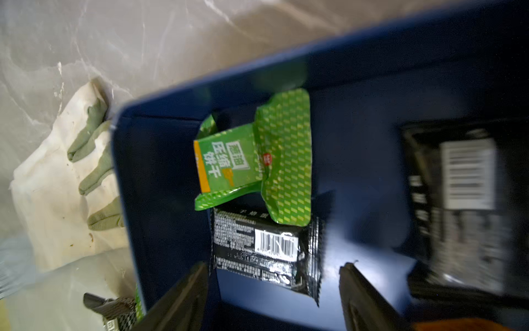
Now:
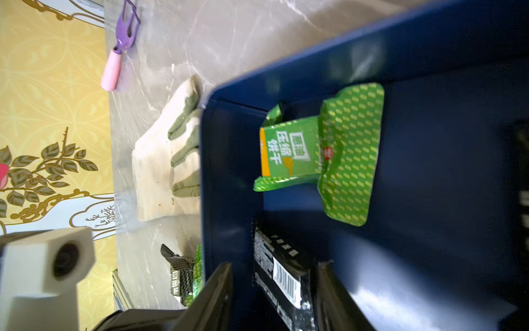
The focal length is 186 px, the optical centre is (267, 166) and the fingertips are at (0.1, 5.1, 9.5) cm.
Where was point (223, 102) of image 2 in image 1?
[140, 118]
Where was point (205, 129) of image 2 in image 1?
[119, 152]
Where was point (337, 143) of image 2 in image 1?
[275, 148]
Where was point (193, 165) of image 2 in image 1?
[113, 190]
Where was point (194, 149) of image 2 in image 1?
[111, 171]
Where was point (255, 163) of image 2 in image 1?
[193, 180]
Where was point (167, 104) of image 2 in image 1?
[60, 117]
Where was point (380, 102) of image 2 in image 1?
[307, 105]
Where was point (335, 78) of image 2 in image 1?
[265, 88]
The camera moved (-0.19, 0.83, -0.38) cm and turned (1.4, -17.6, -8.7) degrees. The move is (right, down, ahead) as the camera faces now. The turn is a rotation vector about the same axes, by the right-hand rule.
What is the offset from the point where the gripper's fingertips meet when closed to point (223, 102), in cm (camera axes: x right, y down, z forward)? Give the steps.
In image 1: (140, 118)
Lens distortion: small, but non-square pixels can throw off triangulation
Depth ≈ 11.8 cm
Right of the camera ≈ -2.8 cm
Down from the camera ≈ -3.8 cm
From the fingertips = (right, down, depth) - fingertips = (-2.8, -3.8, 11.8) - (0.1, 5.1, 9.5) = (-2.9, -8.9, 2.3) cm
Between the fingers? no
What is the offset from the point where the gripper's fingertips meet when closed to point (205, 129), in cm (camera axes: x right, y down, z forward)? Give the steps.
In image 1: (119, 152)
Lens distortion: small, but non-square pixels can throw off triangulation
Depth ≈ 11.3 cm
Right of the camera ≈ -3.8 cm
Down from the camera ≈ -2.1 cm
From the fingertips = (right, down, depth) - fingertips = (-3.8, -2.1, 11.3) - (0.1, 5.1, 9.5) = (-3.9, -7.2, 1.8) cm
Between the fingers? no
